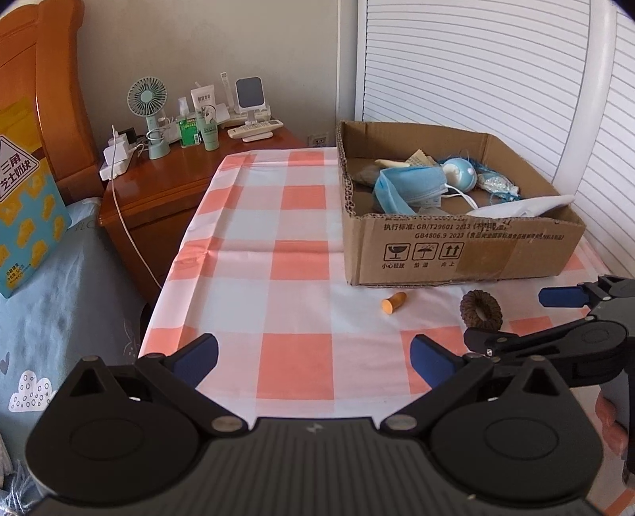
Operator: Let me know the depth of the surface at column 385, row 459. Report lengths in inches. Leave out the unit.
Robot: 1.9
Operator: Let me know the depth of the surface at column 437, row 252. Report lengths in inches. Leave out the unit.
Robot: 9.0
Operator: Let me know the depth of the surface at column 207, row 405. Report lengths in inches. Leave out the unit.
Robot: 2.6
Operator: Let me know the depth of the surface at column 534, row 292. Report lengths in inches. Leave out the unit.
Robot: 9.7
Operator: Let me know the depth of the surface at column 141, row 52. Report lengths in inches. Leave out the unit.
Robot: 22.1
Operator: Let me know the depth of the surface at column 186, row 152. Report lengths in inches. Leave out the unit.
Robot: 24.8
